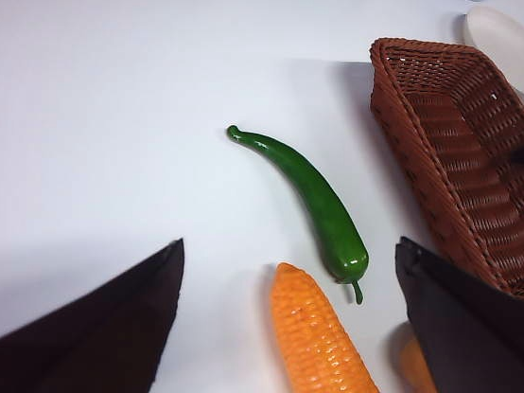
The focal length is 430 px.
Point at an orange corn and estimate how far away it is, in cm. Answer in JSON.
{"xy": [324, 364], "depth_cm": 25.7}
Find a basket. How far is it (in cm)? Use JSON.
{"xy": [505, 220], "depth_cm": 44.9}
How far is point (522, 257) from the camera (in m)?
0.43
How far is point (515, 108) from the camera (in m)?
0.47
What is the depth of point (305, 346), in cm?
26.3
